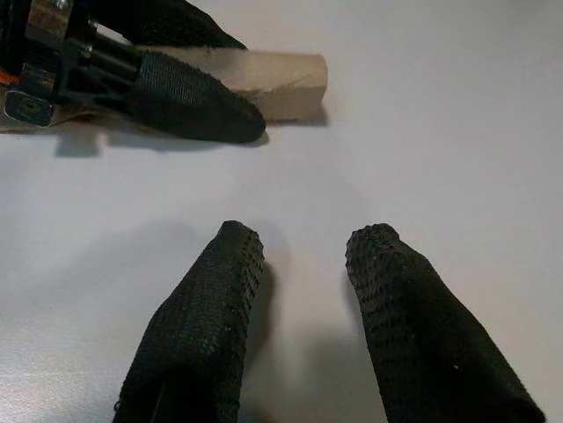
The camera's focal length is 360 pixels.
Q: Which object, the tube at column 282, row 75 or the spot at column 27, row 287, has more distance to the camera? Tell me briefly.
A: Farther: the tube at column 282, row 75
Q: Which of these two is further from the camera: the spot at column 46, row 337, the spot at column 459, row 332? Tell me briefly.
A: The spot at column 46, row 337 is further.
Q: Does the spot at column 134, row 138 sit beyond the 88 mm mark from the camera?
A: yes
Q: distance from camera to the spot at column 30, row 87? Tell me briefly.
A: Roughly 111 mm.
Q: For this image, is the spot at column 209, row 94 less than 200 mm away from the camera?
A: yes
